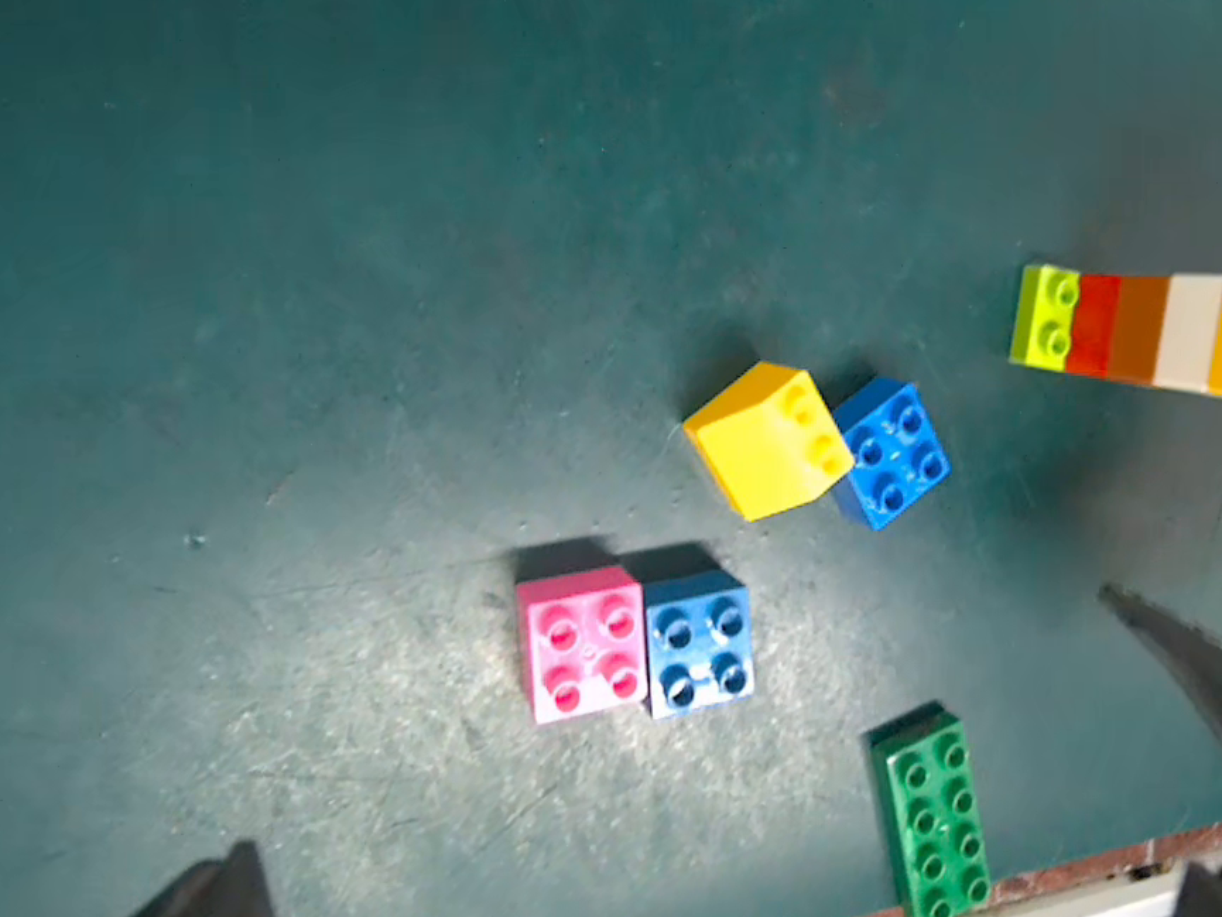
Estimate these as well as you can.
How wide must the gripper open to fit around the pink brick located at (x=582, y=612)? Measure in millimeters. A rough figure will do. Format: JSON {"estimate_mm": 32}
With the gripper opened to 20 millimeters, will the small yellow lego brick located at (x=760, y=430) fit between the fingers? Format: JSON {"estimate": false}
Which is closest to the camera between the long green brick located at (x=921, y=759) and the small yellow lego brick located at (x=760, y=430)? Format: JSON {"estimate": "small yellow lego brick"}
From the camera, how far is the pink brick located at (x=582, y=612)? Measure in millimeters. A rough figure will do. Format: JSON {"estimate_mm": 254}
